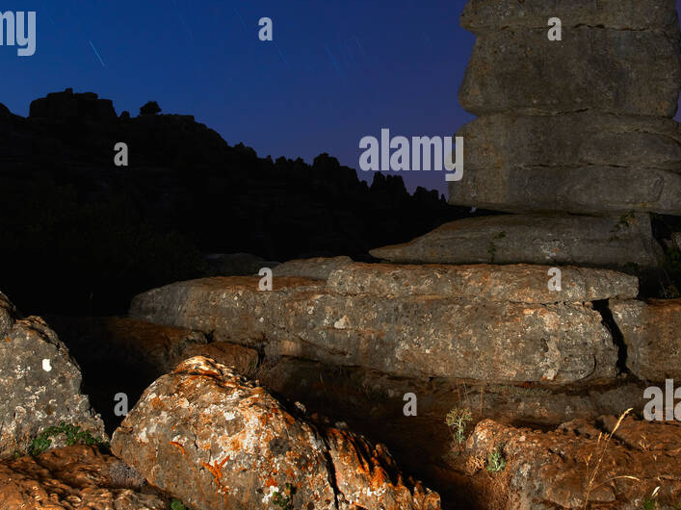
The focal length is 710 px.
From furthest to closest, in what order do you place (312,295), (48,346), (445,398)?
(312,295), (445,398), (48,346)

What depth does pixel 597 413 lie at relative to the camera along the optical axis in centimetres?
755

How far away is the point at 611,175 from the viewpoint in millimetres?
10305

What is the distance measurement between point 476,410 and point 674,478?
2.79 m

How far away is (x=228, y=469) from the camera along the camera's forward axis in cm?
518

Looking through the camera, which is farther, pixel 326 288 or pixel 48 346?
pixel 326 288

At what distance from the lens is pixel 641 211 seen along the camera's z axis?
10.2m

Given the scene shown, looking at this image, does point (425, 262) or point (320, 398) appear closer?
point (320, 398)

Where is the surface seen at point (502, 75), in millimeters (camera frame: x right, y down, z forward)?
(2560, -2840, 10842)

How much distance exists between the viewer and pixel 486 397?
796 centimetres

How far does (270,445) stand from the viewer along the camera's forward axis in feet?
17.1

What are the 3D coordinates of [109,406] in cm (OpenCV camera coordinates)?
(-218, 143, 717)

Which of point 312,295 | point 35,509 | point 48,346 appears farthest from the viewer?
point 312,295

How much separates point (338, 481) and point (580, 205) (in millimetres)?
6829

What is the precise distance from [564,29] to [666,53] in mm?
1568

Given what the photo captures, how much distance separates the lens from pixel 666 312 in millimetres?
7850

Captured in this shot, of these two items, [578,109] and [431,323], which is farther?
[578,109]

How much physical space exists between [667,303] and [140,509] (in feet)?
19.9

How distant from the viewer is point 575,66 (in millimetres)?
10408

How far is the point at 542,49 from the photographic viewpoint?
34.7ft

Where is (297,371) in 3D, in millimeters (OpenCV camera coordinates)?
(-529, 1481, 9341)

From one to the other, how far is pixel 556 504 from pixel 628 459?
2.73ft

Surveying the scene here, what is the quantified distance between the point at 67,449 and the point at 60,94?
178 feet
